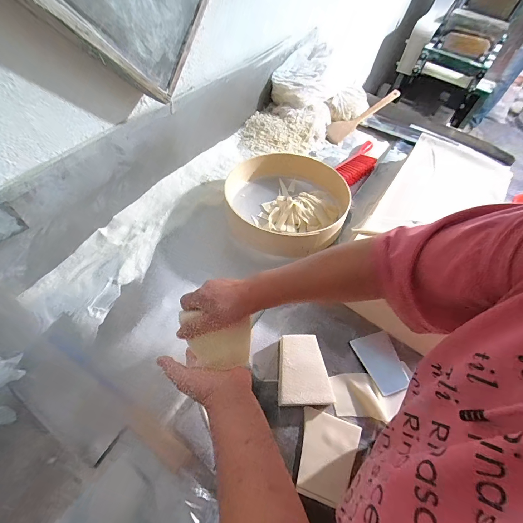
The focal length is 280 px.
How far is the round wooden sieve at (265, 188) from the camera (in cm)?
70.3
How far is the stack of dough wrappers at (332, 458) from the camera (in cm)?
42.9
